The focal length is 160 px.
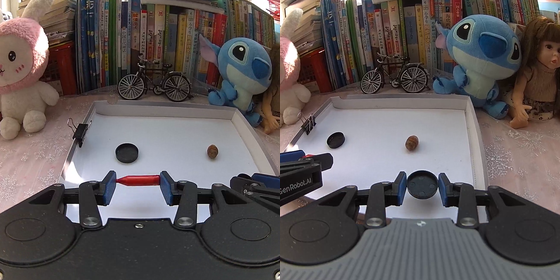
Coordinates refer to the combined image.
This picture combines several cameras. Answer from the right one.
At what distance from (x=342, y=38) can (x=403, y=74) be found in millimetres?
194

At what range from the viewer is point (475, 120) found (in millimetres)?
228

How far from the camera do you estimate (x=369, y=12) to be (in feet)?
0.937

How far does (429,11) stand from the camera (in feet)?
0.937

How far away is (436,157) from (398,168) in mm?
54

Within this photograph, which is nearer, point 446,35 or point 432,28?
point 446,35

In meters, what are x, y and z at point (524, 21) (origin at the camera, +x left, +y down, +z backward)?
(-0.280, -0.314, -0.269)

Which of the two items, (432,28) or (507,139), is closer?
(507,139)

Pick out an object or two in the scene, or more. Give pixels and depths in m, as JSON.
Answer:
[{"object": "doll", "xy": [547, 75], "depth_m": 0.228}, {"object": "pink snowflake cloth", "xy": [542, 161], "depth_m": 0.199}, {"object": "brown nut", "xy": [412, 142], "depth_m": 0.226}, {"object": "black round lid", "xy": [422, 186], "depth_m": 0.147}, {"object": "black binder clip", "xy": [308, 126], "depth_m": 0.254}, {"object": "blue plush", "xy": [482, 58], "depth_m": 0.225}]

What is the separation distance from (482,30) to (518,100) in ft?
0.469

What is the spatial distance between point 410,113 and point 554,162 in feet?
0.903

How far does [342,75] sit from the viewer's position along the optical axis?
382 mm

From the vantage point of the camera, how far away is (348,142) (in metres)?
0.253

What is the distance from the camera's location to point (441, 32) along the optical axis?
10.76 inches

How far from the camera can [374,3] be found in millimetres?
266

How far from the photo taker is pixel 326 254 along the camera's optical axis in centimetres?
3.5

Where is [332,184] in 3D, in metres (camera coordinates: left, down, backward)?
(0.122, 0.062, -0.196)

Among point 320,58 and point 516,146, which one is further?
point 320,58
